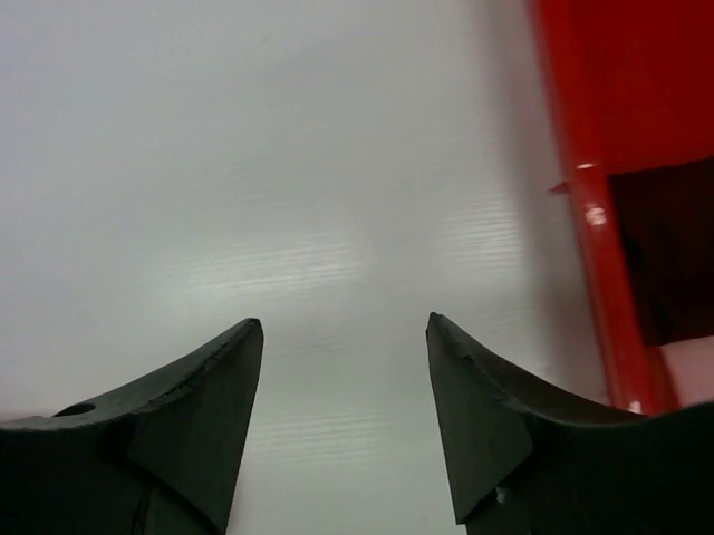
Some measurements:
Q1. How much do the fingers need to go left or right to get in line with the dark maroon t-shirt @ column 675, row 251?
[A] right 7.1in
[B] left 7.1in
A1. A

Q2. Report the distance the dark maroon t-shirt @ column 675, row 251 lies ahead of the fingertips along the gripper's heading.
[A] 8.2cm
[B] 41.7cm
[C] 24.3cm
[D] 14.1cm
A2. A

